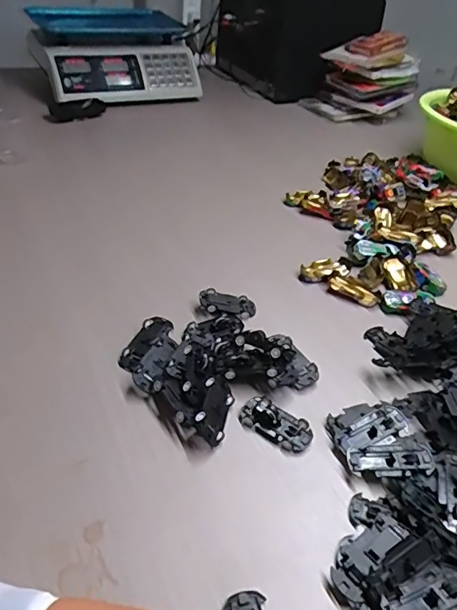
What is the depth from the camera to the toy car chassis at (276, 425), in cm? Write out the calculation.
Opposite edges: (242, 406), (310, 444)
Actual size across the view ≈ 6.8 cm
Size in the image = √((310 - 242)² + (444 - 406)²) = 78 px
Focal length ≈ 470 px
Distance from the camera = focal length · actual size / size in the image = 470 · 6.8 / 78 = 41.0 cm
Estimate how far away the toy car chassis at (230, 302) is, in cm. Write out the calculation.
Opposite edges: (198, 299), (256, 312)
Actual size across the view ≈ 6.6 cm
Size in the image = √((256 - 198)² + (312 - 299)²) = 59 px
Distance from the camera = focal length · actual size / size in the image = 470 · 6.6 / 59 = 52.6 cm
